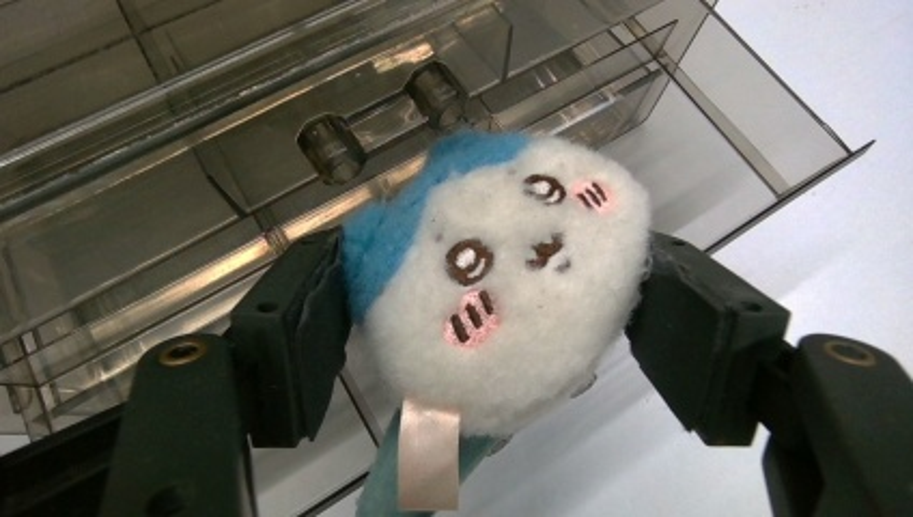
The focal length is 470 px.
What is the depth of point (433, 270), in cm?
7.3
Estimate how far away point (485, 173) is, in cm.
8.0
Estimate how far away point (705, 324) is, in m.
0.071
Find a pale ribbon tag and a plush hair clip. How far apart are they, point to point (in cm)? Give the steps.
Pale ribbon tag: at (429, 425), depth ≈ 7.2 cm
Plush hair clip: at (496, 259), depth ≈ 7.3 cm
Gap in the image plane ≈ 2.8 cm
Depth gap = 7.3 − 7.2 = 0.1 cm
Straight-line distance = √(gap in the image plane² + depth gap²) = √(2.8² + 0.1²) = 2.8 cm
